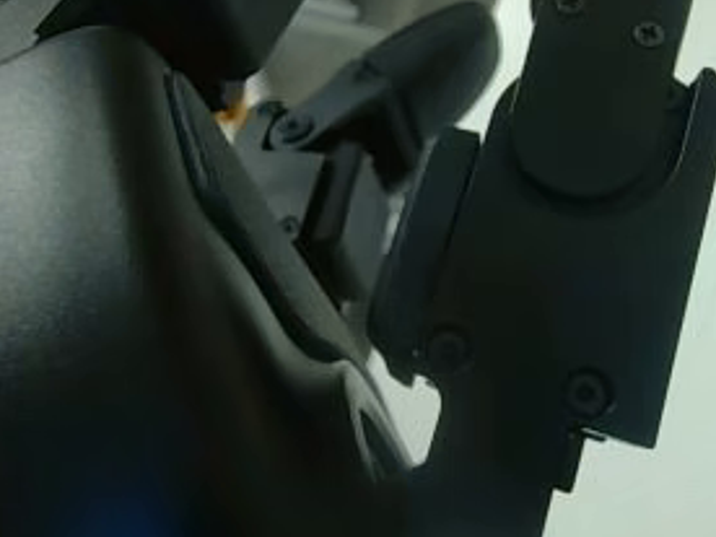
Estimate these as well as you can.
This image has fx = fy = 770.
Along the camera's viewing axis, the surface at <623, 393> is 0.075 m out.
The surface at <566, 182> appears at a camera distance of 0.078 m.
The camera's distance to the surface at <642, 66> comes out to 0.078 m.
